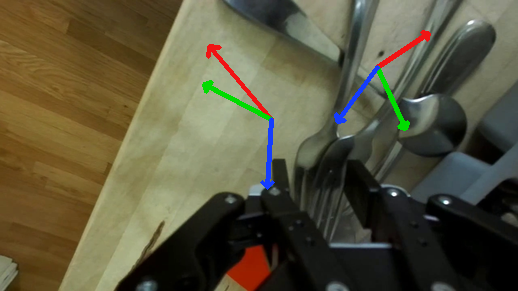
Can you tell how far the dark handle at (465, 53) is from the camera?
Estimated at 153mm.

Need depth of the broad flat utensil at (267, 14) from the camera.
The camera is 136mm from the broad flat utensil at (267, 14).

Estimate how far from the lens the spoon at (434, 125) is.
That's 166mm.

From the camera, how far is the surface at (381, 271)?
Close to 85mm.

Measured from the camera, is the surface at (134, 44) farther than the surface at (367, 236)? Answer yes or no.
Yes

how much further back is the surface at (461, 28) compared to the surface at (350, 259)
The gap is 60mm.

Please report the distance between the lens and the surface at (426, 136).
About 169mm from the camera.

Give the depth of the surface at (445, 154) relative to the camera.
I'd estimate 177mm.

